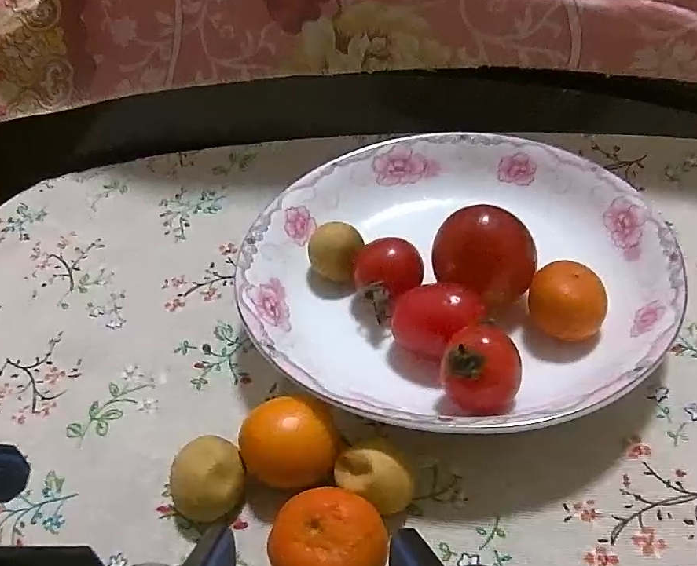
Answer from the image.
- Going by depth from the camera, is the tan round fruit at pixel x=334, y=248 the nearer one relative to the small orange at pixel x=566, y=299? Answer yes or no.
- No
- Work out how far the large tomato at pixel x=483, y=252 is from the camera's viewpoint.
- 22.0 cm from the camera.
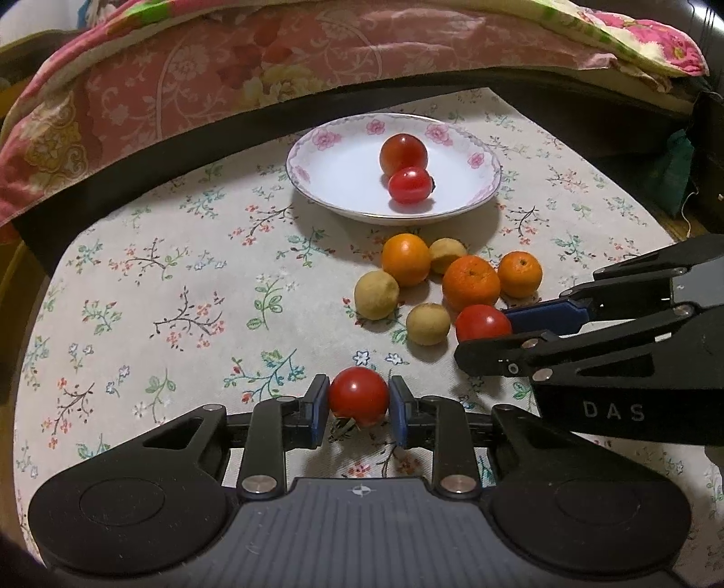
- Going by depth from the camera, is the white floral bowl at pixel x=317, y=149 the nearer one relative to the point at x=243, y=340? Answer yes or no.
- No
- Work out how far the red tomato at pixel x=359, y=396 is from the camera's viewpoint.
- 14.3 cm from the camera.
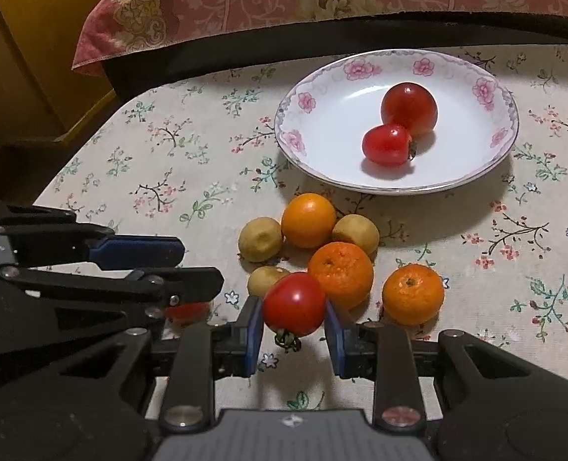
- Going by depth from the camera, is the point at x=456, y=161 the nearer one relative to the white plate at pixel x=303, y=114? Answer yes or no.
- Yes
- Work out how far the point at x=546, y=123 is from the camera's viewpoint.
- 24.5 cm from the camera.
